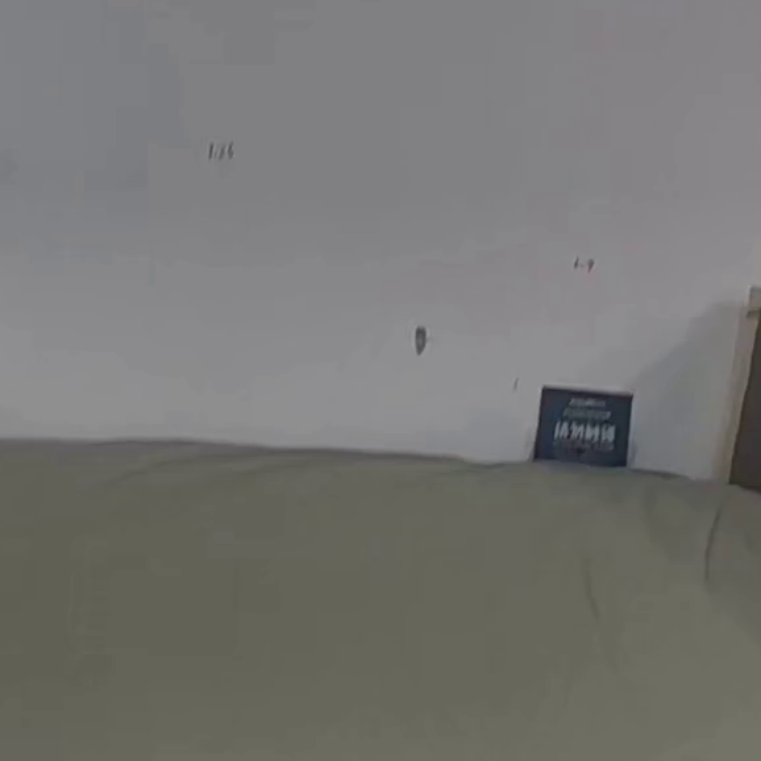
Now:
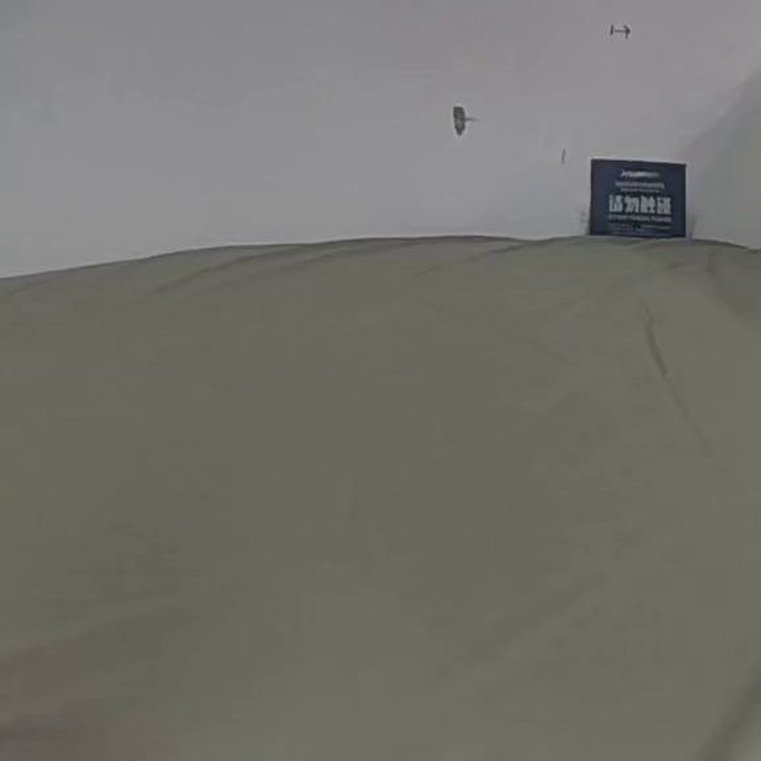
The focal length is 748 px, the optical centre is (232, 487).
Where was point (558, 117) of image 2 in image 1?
[513, 343]
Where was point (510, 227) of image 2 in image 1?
[460, 448]
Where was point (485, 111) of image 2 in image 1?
[444, 333]
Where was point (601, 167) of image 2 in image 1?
[550, 395]
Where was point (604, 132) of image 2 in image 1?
[557, 361]
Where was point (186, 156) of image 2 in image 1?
[153, 343]
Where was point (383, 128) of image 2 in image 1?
[347, 340]
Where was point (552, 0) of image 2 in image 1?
[523, 229]
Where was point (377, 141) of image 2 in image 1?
[339, 352]
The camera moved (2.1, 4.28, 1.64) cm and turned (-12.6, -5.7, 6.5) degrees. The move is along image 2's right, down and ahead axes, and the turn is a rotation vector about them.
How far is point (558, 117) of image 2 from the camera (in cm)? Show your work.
In image 1: (513, 343)
Lens distortion: too large to triangulate
Depth ~ 102.0 cm
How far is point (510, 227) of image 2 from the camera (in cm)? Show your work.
In image 1: (460, 448)
Lens distortion: too large to triangulate
Depth ~ 112.2 cm
